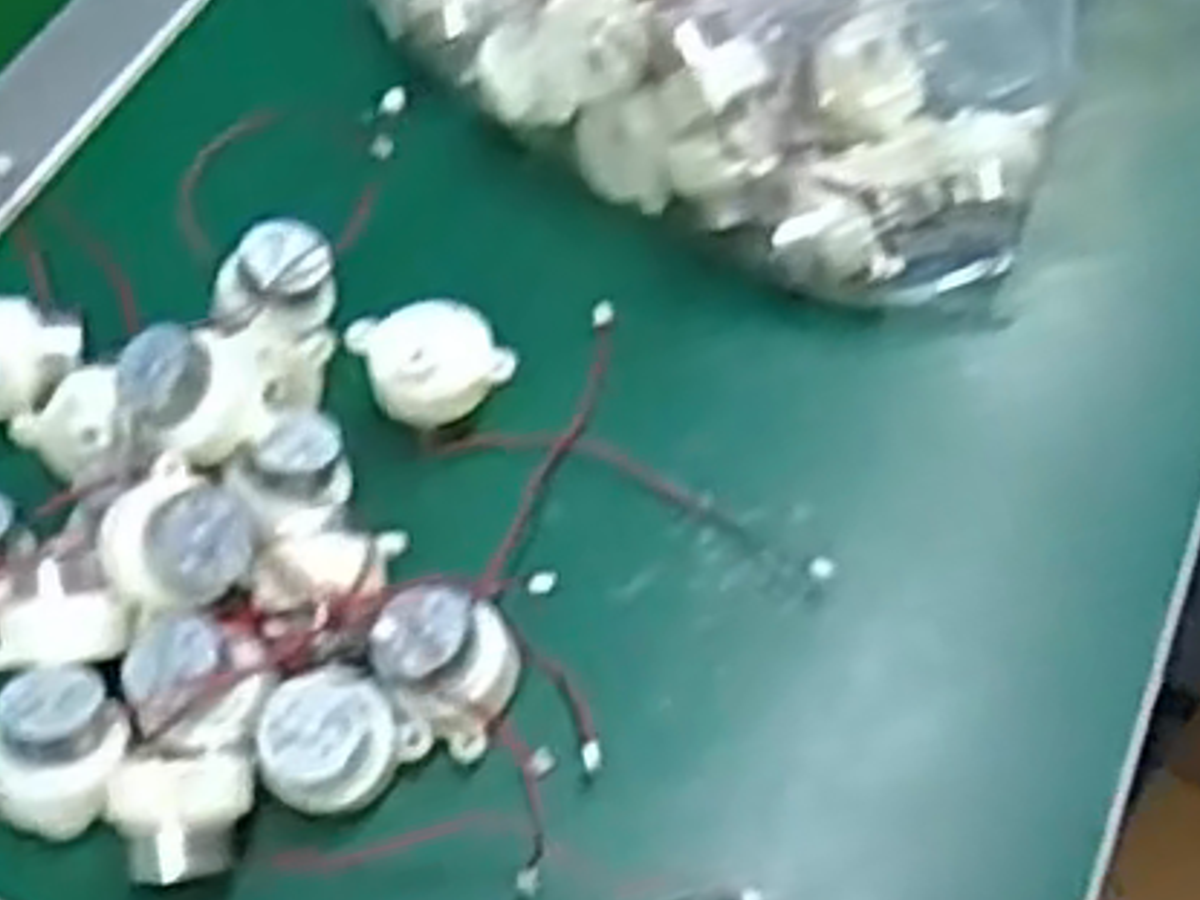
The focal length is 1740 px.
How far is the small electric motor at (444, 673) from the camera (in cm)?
41.7
